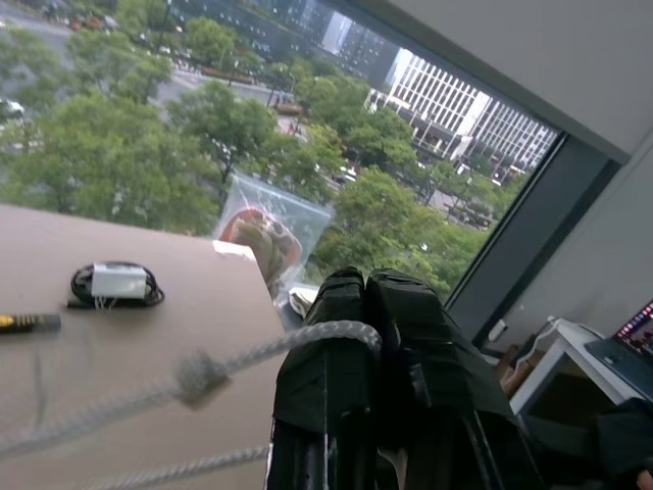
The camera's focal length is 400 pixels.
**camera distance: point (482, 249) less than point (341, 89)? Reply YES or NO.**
NO

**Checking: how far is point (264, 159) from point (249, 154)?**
1.6 inches

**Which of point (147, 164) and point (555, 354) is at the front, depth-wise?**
Point (147, 164)

